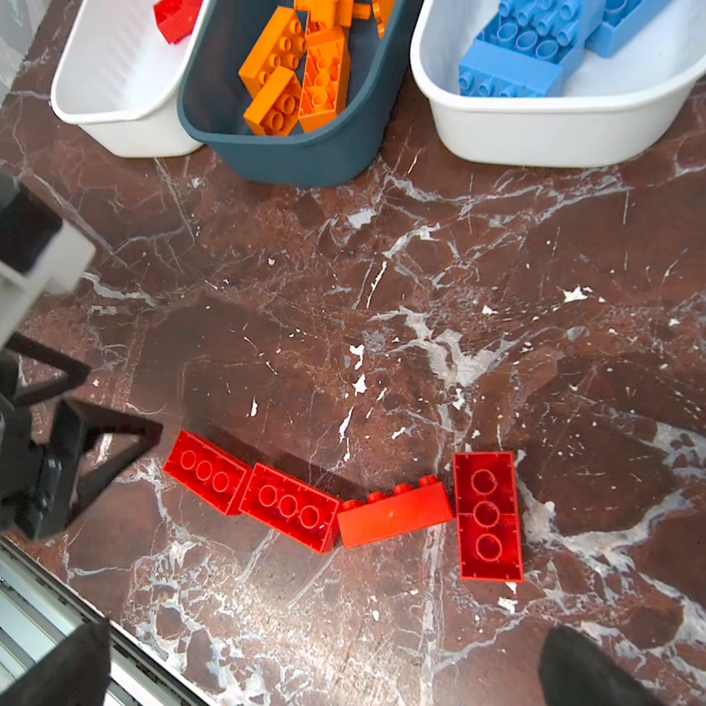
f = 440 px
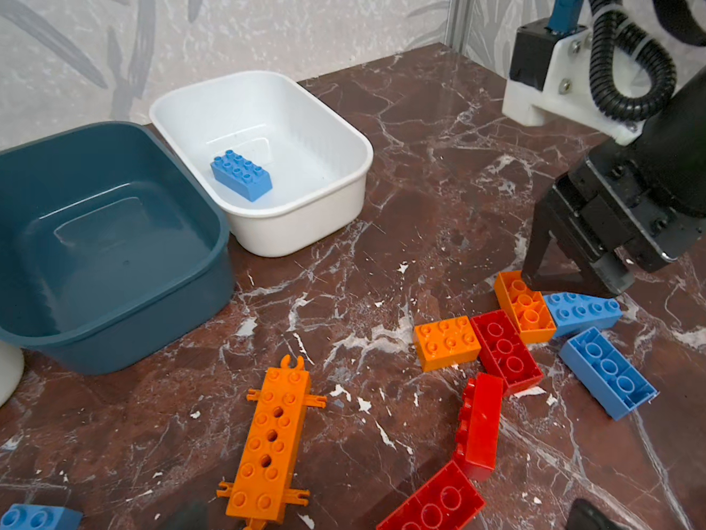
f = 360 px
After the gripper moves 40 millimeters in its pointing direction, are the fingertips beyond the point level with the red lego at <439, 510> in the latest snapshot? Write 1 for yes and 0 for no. 0
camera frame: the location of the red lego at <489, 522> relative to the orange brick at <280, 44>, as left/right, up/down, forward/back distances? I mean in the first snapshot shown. 124 millimeters to the right / 337 millimeters down / 125 millimeters back
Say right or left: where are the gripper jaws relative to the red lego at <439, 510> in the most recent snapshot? Left
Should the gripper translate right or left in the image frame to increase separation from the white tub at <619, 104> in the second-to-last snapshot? Left
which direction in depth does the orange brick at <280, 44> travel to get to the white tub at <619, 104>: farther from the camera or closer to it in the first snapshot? Closer
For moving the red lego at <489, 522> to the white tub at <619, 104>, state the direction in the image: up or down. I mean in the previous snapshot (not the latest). Up
